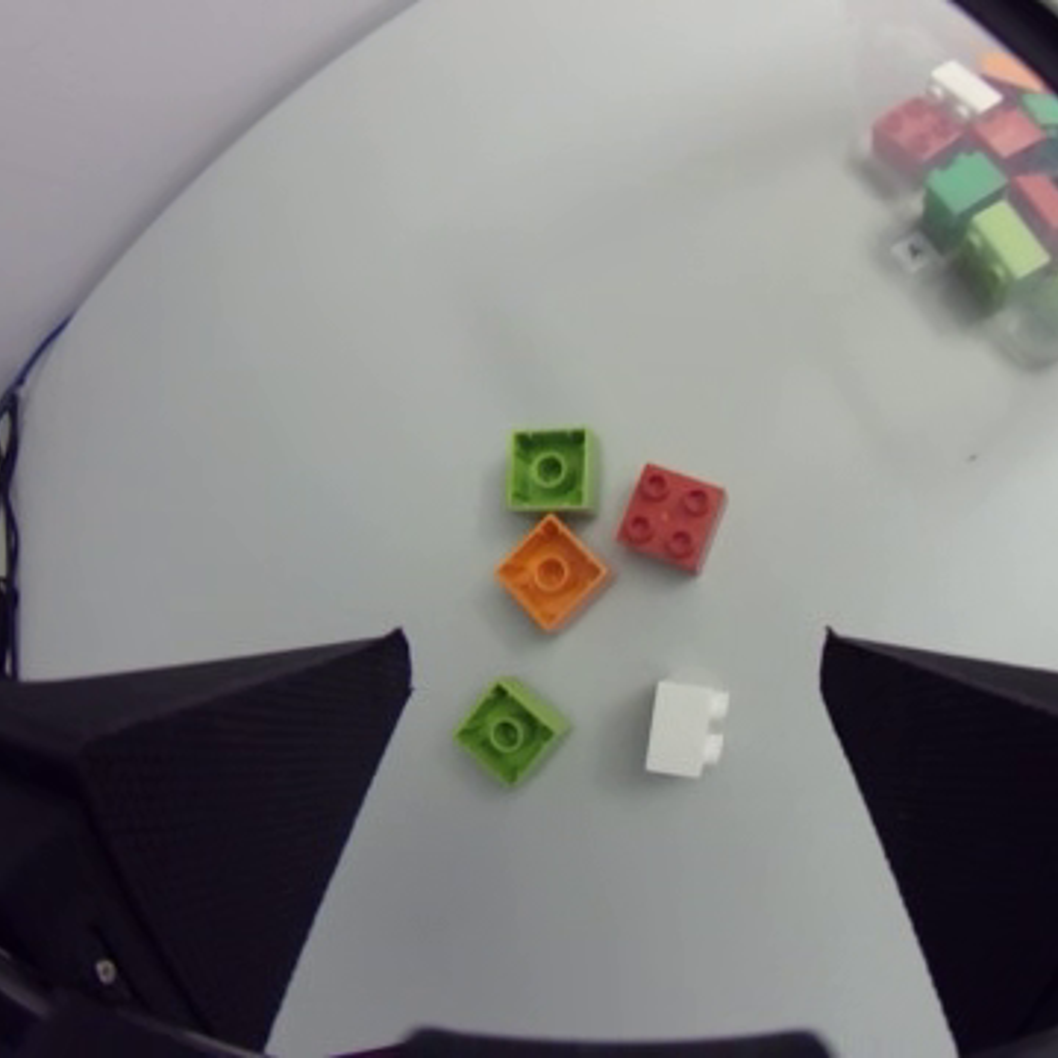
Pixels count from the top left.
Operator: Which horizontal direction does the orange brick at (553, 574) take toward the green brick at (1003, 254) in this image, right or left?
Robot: right
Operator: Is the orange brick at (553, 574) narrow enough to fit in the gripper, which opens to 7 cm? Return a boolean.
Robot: true
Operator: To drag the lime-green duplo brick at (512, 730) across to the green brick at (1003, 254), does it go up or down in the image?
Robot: up
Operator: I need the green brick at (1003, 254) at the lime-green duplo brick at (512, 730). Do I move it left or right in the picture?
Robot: left
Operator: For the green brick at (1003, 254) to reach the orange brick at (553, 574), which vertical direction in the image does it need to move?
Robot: down
